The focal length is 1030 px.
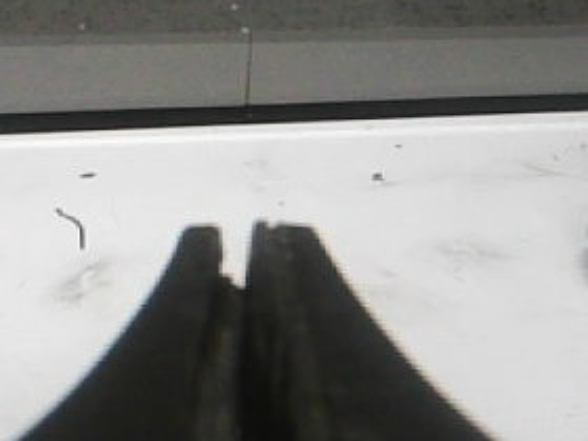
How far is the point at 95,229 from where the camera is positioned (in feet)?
1.559

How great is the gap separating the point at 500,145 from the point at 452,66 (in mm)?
54

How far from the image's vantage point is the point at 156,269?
0.455m

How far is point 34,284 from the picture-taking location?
440 millimetres

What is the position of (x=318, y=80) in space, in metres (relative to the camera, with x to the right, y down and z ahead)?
(0.014, -0.077, 0.571)

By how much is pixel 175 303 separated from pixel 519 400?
0.322 meters

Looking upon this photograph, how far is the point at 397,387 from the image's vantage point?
8.6 centimetres

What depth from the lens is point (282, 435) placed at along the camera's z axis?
0.090 metres

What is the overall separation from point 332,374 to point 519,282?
39.1 cm

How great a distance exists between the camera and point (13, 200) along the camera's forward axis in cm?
49.0

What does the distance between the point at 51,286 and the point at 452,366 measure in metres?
0.167

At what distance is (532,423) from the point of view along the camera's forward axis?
0.397 meters

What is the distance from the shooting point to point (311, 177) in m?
0.526

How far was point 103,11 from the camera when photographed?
0.511m

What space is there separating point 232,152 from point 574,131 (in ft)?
0.644

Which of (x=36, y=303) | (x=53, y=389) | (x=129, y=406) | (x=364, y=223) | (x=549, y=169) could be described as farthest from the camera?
(x=549, y=169)

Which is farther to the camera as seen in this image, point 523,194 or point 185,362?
point 523,194

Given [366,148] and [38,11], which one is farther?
[366,148]

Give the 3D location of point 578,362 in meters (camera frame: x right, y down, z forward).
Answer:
(0.112, 0.054, 0.426)

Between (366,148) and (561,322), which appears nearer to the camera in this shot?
(561,322)

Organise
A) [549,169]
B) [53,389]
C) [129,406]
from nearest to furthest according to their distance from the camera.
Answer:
[129,406] < [53,389] < [549,169]

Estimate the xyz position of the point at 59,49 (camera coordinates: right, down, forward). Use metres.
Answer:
(-0.121, -0.088, 0.524)
